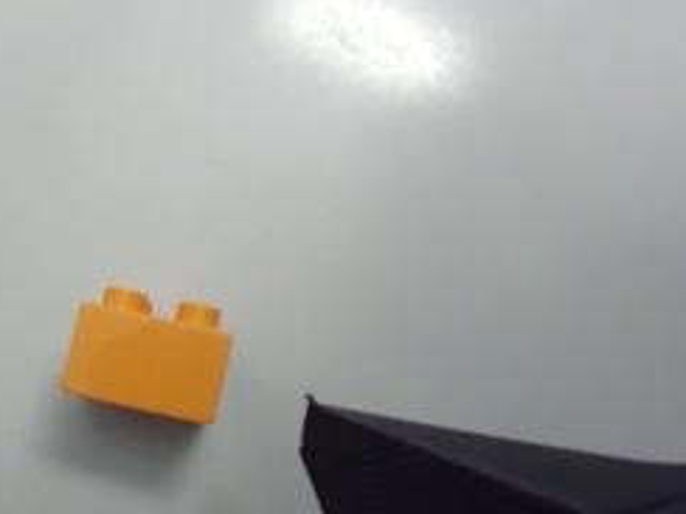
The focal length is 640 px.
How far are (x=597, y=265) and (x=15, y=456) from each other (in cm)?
17.0

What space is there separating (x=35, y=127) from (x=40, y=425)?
0.079m

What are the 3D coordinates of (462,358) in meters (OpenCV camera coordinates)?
(0.033, 0.026, 0.168)

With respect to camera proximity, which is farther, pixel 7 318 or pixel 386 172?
pixel 386 172

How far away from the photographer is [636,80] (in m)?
0.199

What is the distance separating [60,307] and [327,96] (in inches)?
3.55

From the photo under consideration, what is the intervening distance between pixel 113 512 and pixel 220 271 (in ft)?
0.218

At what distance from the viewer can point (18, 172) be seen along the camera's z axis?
14.9 cm

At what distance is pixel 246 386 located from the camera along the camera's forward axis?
15.4cm

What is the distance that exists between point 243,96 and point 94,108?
4.0cm

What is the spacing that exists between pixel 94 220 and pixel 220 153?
0.122ft

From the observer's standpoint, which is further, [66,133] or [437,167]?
[437,167]

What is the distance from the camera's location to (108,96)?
15.8cm

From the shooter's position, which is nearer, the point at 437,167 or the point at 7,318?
the point at 7,318

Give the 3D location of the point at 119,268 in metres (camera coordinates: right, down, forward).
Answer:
(-0.055, 0.003, 0.151)

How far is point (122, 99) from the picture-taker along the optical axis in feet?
0.520

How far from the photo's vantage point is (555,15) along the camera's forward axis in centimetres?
19.5

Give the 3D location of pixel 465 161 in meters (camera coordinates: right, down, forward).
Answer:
(0.035, -0.026, 0.177)

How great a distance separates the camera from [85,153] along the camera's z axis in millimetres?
154

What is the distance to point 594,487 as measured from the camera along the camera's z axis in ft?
0.215

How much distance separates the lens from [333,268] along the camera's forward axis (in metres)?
0.163
